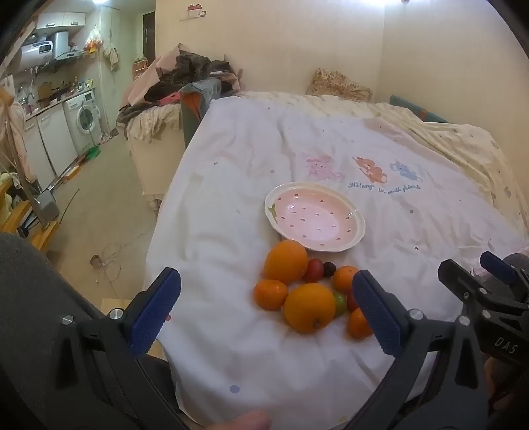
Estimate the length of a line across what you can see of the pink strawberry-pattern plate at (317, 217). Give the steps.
True span ~ 19.9 cm
Endpoints: (268, 193), (361, 239)
Span in the image = sqrt((361 - 268)**2 + (239 - 193)**2) = 104 px
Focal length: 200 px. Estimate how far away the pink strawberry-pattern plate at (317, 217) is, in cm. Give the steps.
Depth = focal length * true span / span in the image = 200 * 19.9 / 104 = 38.3 cm
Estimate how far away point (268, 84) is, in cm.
148.9
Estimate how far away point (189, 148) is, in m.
0.49
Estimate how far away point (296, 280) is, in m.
0.27
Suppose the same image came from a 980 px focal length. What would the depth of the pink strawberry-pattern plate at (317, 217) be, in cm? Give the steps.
Depth = focal length * true span / span in the image = 980 * 19.9 / 104 = 187.5 cm
